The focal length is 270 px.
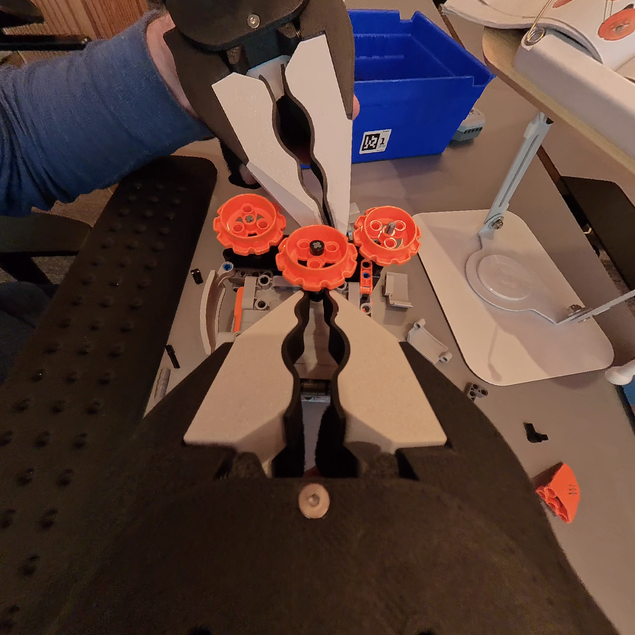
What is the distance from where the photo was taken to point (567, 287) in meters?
0.309

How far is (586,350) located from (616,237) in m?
0.218

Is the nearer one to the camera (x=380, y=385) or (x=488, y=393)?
(x=380, y=385)

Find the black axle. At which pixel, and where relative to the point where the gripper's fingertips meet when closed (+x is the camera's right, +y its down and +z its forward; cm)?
[316,248], offset (-0.1, -1.9, -2.4)

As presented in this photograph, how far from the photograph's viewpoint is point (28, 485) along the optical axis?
0.551 feet

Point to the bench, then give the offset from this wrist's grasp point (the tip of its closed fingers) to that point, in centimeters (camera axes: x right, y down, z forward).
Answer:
[567,429], offset (22.1, 11.5, 8.4)

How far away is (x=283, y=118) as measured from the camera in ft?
0.558

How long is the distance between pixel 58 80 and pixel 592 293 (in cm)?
57.7

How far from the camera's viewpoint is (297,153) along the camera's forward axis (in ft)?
0.592

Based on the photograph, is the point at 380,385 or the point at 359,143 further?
the point at 359,143

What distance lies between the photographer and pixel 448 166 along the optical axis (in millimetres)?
406

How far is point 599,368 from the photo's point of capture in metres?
0.264

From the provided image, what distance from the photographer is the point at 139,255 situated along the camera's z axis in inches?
10.08

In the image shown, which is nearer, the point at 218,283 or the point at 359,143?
the point at 218,283

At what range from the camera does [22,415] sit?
185mm

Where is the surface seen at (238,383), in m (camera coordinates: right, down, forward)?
(-0.023, 0.019, 0.079)

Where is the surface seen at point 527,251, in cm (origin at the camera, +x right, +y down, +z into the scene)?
(25.9, -8.1, 32.9)

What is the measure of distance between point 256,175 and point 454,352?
23.4cm

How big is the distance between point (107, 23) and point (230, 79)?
0.538 m
